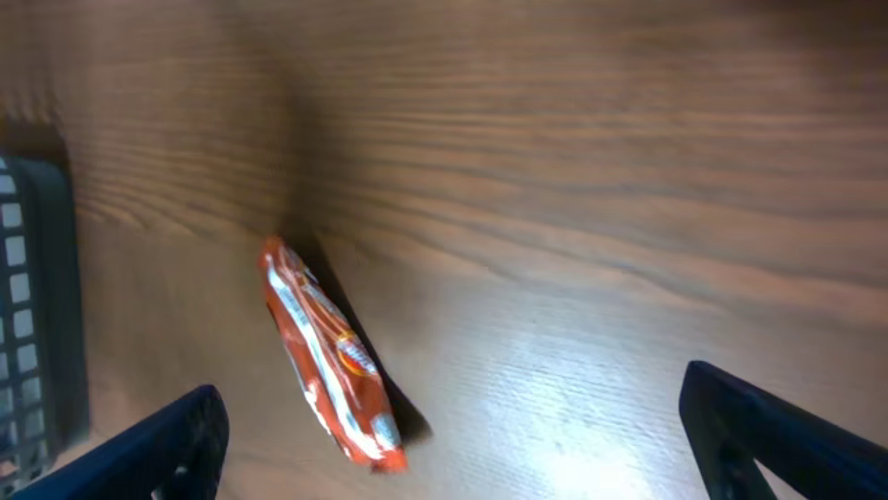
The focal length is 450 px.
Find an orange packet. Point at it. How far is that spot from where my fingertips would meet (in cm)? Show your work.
Where the fingertips would meet: at (439, 413), depth ≈ 9.5 cm
Orange packet: at (337, 372), depth ≈ 28.7 cm
Forward = object depth - fingertip depth = 28.7 - 9.5 = 19.2 cm
Right of the fingertips ≈ -6.5 cm
Down from the fingertips ≈ 4.5 cm
Distance = sqrt(forward^2 + right^2 + down^2) = sqrt(19.2^2 + (-6.5)^2 + 4.5^2) = 20.8 cm
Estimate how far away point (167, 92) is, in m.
0.36
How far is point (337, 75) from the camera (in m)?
0.28
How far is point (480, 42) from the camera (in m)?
0.24
